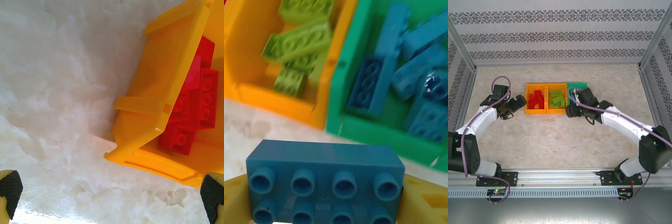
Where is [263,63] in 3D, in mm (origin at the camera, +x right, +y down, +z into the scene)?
(-93, -63, 232)

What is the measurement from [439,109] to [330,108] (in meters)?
0.093

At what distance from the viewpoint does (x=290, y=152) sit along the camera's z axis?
0.075 meters

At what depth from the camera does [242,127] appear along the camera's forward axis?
0.777 feet

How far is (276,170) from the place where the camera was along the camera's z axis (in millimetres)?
70

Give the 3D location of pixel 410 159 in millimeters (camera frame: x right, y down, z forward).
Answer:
(68, 43, 173)

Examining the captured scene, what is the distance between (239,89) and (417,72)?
0.193 metres

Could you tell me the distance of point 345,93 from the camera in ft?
0.562

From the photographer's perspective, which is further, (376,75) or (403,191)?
(376,75)

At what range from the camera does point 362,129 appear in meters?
0.173

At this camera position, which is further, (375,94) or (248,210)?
(375,94)

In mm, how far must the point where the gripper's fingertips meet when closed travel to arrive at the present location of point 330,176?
25

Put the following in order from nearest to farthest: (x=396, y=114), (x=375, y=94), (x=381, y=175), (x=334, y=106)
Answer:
(x=381, y=175), (x=334, y=106), (x=375, y=94), (x=396, y=114)

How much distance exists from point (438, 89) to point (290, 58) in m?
0.154

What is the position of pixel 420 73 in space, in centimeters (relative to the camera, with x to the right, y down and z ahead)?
(8.7, -3.9, 19.5)

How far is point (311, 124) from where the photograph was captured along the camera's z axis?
0.629 feet

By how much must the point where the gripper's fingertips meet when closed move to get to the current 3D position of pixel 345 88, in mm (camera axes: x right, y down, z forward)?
(14, -57, 72)

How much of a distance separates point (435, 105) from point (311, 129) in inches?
5.31

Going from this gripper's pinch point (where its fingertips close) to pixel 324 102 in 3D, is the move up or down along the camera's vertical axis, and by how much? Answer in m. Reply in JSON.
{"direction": "up", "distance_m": 0.045}

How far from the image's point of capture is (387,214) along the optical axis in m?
0.073

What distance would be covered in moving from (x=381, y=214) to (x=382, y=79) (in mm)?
141

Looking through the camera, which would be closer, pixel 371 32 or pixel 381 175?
pixel 381 175

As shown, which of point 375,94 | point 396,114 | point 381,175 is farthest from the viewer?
point 396,114

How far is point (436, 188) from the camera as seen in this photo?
7.5 centimetres

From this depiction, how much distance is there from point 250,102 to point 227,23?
0.271 feet

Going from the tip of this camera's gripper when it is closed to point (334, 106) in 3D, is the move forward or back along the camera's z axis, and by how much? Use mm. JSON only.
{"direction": "forward", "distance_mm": 72}

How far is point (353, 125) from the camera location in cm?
17.4
